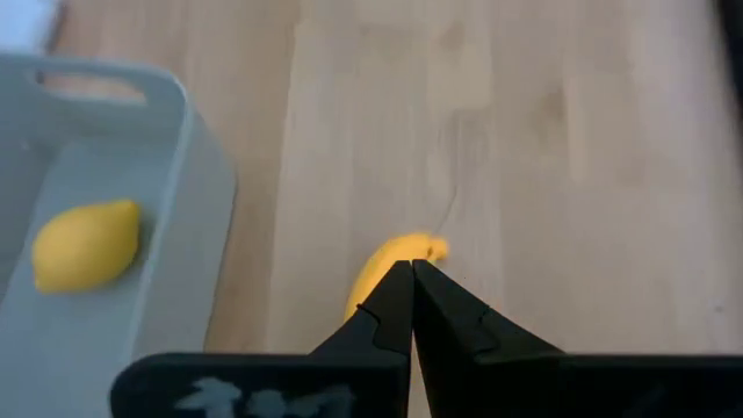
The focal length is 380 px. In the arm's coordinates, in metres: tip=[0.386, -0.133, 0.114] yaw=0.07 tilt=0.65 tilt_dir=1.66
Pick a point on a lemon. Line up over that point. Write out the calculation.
Lemon: pixel (86, 243)
Going straight down, the gripper lands at: (394, 297)
Offset right in the image ≈ -0.155 m
Offset up in the image ≈ 0.023 m
Image right, in the arm's axes = (cos(yaw), sin(yaw)) = (cos(0.07), sin(0.07)) = (0.998, 0.070)
Image up, in the arm's axes = (-sin(yaw), cos(yaw)) = (-0.070, 0.998)
Move = offset right × image right + offset up × image up = -0.155 × (0.998, 0.070) + 0.023 × (-0.070, 0.998) = (-0.156, 0.012) m
New position = tip + move = (0.386, -0.133) + (-0.156, 0.012) = (0.230, -0.121) m
Length of the move = √((-0.156)² + 0.012²) = 0.156 m
Lined up to begin with (within 0.02 m)? 0.156 ≥ 0.02, so no
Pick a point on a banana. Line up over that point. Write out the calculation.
Banana: pixel (411, 247)
Going straight down, the gripper lands at: (394, 297)
Offset right in the image ≈ 0.008 m
Offset up in the image ≈ 0.025 m
Image right, in the arm's axes = (cos(yaw), sin(yaw)) = (cos(0.07), sin(0.07)) = (0.998, 0.070)
Image up, in the arm's axes = (-sin(yaw), cos(yaw)) = (-0.070, 0.998)
Move = offset right × image right + offset up × image up = 0.008 × (0.998, 0.070) + 0.025 × (-0.070, 0.998) = (0.006, 0.026) m
New position = tip + move = (0.386, -0.133) + (0.006, 0.026) = (0.392, -0.107) m
Length of the move = √(0.006² + 0.026²) = 0.027 m
Lined up to begin with (within 0.02 m)? 0.027 ≥ 0.02, so no
